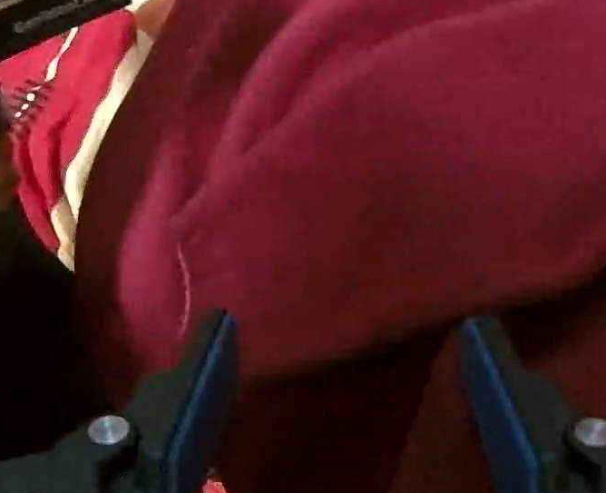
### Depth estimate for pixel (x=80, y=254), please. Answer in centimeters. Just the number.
31.6

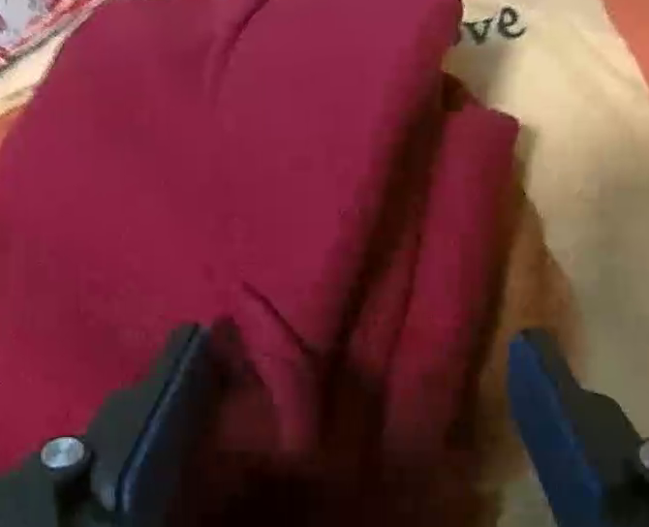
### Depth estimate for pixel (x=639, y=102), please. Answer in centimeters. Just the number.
17.7

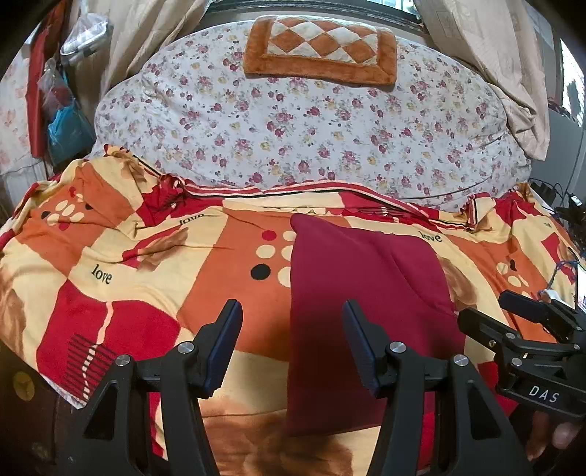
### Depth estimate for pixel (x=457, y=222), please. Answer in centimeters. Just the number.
49.4

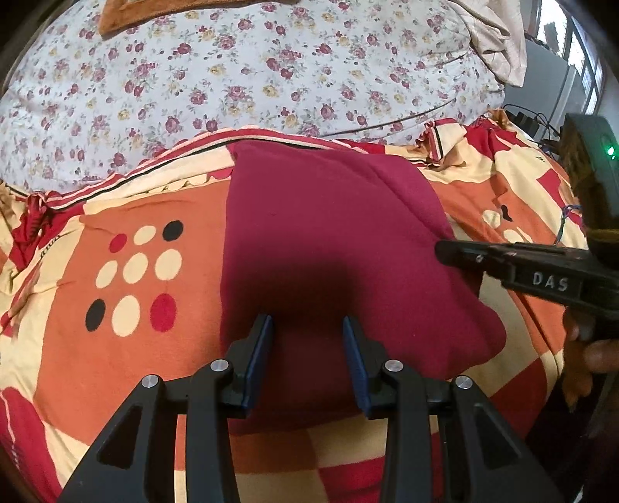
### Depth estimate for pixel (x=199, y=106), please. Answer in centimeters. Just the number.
28.8

